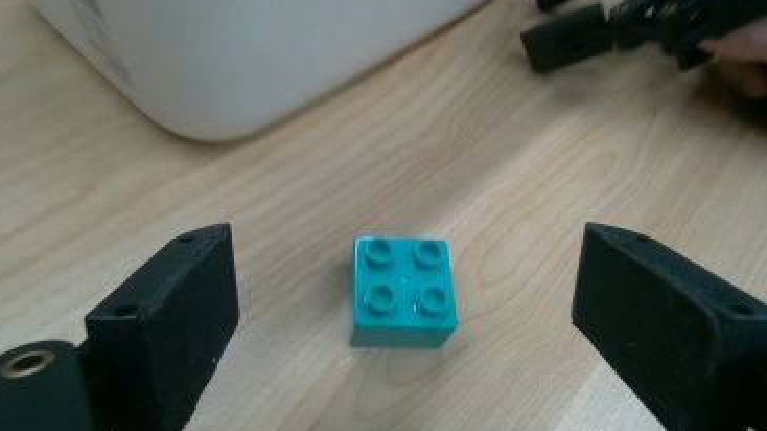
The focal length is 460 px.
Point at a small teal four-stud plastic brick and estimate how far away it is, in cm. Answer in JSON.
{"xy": [402, 306], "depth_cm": 13.8}
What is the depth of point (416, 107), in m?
0.217
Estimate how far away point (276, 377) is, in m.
0.141
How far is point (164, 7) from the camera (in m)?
0.129
